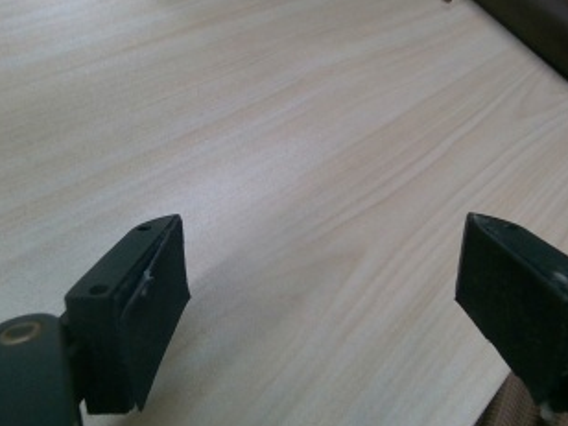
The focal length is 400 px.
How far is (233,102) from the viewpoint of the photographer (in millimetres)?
167

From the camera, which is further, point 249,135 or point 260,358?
point 249,135

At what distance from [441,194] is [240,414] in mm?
124

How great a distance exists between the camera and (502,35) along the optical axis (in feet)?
0.822

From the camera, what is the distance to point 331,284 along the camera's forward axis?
0.146 meters

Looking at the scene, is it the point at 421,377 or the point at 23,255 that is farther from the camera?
the point at 421,377

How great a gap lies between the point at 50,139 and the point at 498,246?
0.140 meters

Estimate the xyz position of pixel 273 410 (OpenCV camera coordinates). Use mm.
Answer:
(-3, 61, 123)

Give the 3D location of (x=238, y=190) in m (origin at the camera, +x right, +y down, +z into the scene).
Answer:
(-0.017, -0.008, 0.150)

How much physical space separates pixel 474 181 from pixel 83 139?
0.554 ft

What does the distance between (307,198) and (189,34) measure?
9.0 centimetres

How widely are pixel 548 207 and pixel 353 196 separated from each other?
10.8 centimetres

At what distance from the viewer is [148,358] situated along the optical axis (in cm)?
7.5

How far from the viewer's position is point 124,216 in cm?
13.4

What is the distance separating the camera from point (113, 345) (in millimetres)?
65

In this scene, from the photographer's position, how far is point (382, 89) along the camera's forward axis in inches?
7.77

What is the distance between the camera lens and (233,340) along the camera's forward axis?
0.420 ft

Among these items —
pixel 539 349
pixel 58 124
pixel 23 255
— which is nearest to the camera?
pixel 539 349

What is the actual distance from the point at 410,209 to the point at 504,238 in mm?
89

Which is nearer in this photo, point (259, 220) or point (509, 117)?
point (259, 220)

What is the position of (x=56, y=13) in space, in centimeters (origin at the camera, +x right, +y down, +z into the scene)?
(-9.1, -8.0, 15.9)

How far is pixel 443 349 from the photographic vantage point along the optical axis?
5.85 inches

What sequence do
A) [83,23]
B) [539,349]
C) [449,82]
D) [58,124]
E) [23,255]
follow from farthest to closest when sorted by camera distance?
[449,82], [83,23], [58,124], [23,255], [539,349]
